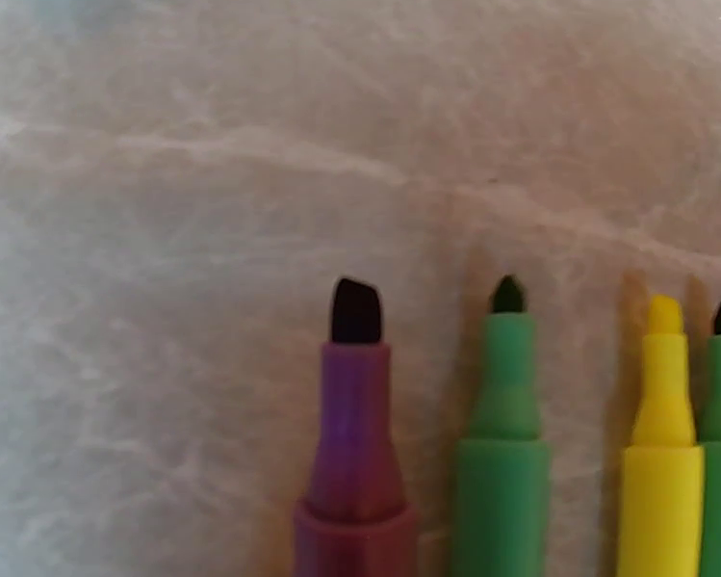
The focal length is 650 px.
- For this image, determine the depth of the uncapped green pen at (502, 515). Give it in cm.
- The uncapped green pen at (502, 515) sits 9.0 cm from the camera.
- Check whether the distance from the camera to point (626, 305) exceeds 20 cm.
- no
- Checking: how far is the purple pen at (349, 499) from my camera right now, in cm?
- From the viewpoint of this photo, the purple pen at (349, 499) is 6.6 cm away.
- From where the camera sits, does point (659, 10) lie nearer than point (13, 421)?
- no
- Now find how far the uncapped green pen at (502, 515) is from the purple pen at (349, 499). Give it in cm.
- A string stretched from the purple pen at (349, 499) to the uncapped green pen at (502, 515) would measure 3.5 cm.
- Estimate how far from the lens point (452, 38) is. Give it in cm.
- The estimated depth of point (452, 38) from the camera is 11.8 cm.
